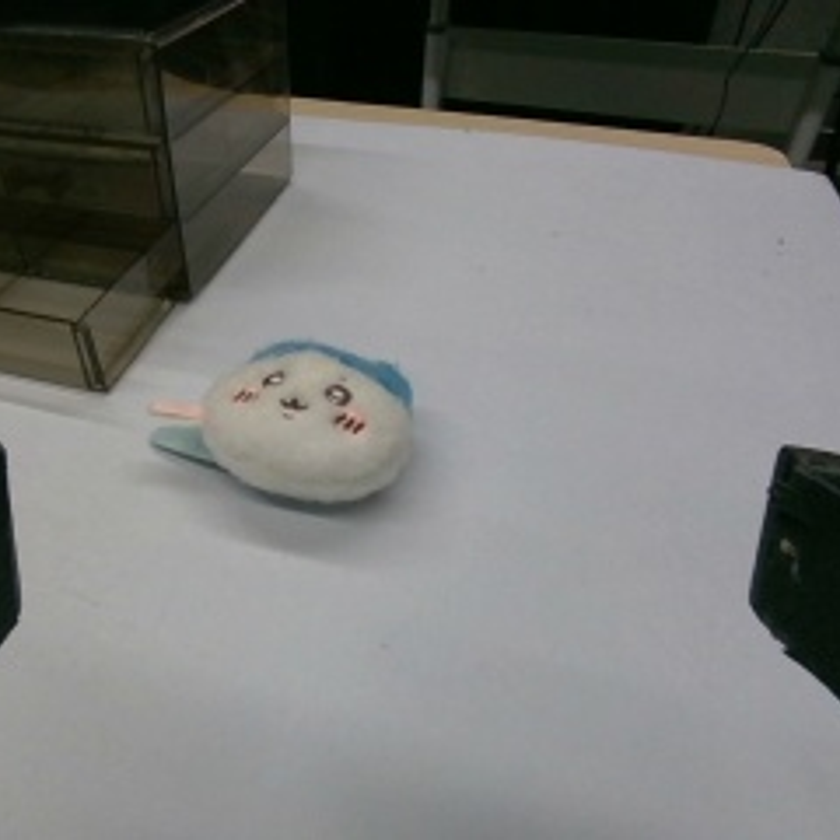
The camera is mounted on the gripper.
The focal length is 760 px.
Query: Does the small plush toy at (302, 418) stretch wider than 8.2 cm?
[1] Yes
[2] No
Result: [2] No
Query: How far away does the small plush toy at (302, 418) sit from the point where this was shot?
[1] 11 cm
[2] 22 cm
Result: [2] 22 cm
